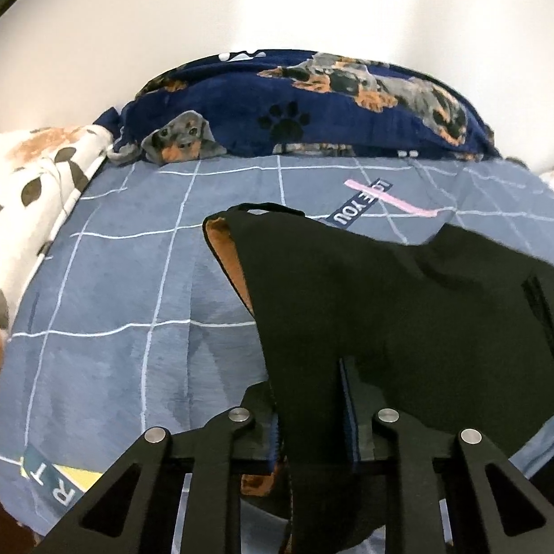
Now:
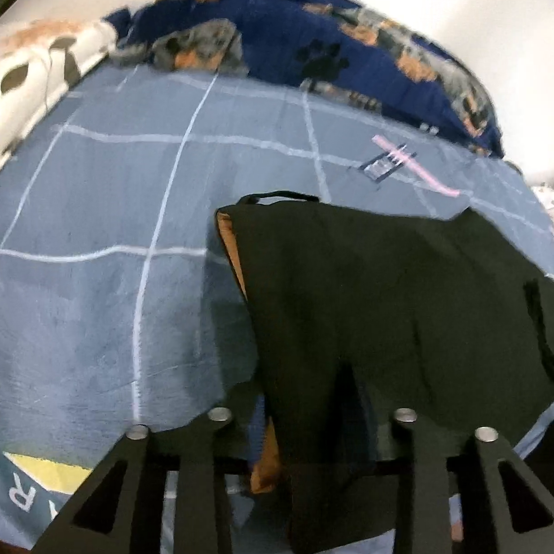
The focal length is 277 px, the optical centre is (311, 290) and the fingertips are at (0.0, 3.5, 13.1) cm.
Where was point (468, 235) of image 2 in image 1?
[450, 251]
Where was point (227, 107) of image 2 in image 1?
[211, 189]
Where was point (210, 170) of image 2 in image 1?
[195, 253]
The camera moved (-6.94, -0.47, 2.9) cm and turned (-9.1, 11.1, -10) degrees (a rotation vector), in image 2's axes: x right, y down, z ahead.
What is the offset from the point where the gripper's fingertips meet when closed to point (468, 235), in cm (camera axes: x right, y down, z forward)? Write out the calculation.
Same point in image 1: (450, 251)
Lens distortion: too large to triangulate
Estimated depth ≈ 24.9 cm
Right of the camera ≈ 16.2 cm
Down from the camera ≈ -5.6 cm
From the fingertips = (right, down, depth) − fingertips = (16.2, -5.6, 24.9) − (0.0, 3.5, 13.1) = (16.2, -9.1, 11.8) cm
Between the fingers? no
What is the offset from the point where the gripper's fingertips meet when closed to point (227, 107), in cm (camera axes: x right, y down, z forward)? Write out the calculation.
Same point in image 1: (211, 189)
Lens distortion: too large to triangulate
Estimated depth ≈ 23.5 cm
Right of the camera ≈ -8.8 cm
Down from the camera ≈ -19.1 cm
From the fingertips = (right, down, depth) − fingertips = (-8.8, -19.1, 23.5) − (0.0, 3.5, 13.1) = (-8.8, -22.6, 10.4) cm
Between the fingers? no
